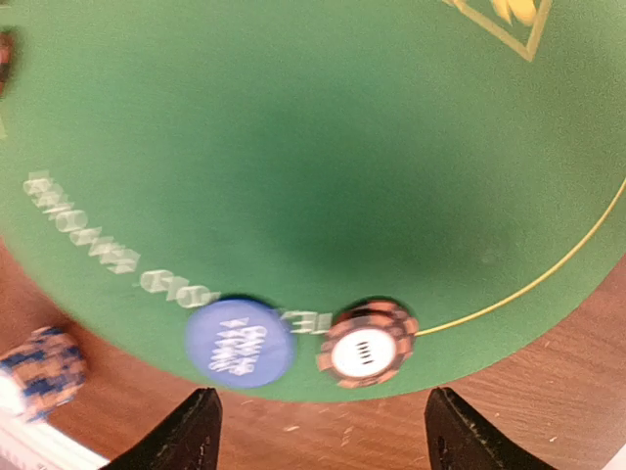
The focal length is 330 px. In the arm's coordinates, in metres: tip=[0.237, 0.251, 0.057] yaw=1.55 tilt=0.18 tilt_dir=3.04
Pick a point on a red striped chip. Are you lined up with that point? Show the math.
Red striped chip: pixel (367, 343)
Going straight down, the gripper lands at: (321, 336)
Error right in the picture ~ 0.020 m
Error up in the picture ~ -0.004 m
Picture right, in the arm's axes = (cos(yaw), sin(yaw)) = (cos(1.55), sin(1.55)) = (0.021, 1.000)
Picture up, in the arm's axes = (-sin(yaw), cos(yaw)) = (-1.000, 0.021)
Move = error right * picture right + error up * picture up = 0.020 * (0.021, 1.000) + (-0.004) * (-1.000, 0.021) = (0.004, 0.020) m
Goal = tip + move = (0.237, 0.251) + (0.004, 0.020) = (0.241, 0.271) m
Length of the move = sqrt(0.004**2 + 0.020**2) = 0.02040 m
Lined up (within 0.02 m)? 0.02040 >= 0.02, so no
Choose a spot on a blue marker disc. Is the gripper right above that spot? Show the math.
Blue marker disc: pixel (240, 343)
Going straight down, the gripper lands at: (321, 336)
Error right in the picture ~ -0.035 m
Error up in the picture ~ -0.004 m
Picture right, in the arm's axes = (cos(yaw), sin(yaw)) = (cos(1.55), sin(1.55)) = (0.021, 1.000)
Picture up, in the arm's axes = (-sin(yaw), cos(yaw)) = (-1.000, 0.021)
Move = error right * picture right + error up * picture up = -0.035 * (0.021, 1.000) + (-0.004) * (-1.000, 0.021) = (0.003, -0.035) m
Goal = tip + move = (0.237, 0.251) + (0.003, -0.035) = (0.240, 0.216) m
Length of the move = sqrt(0.003**2 + (-0.035)**2) = 0.035 m
Lined up (within 0.02 m)? 0.035 >= 0.02, so no
